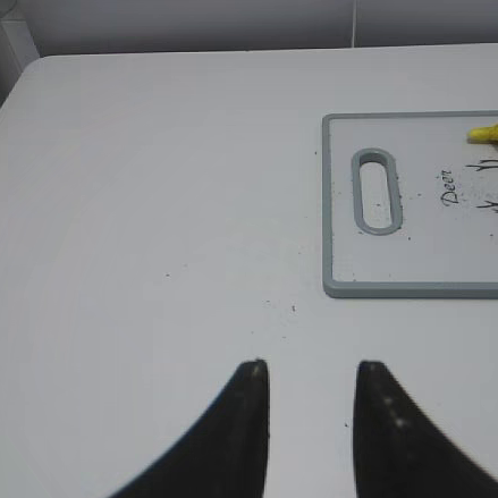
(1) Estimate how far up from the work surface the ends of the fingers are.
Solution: 0.233m.
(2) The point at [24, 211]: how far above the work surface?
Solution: 0.000m.
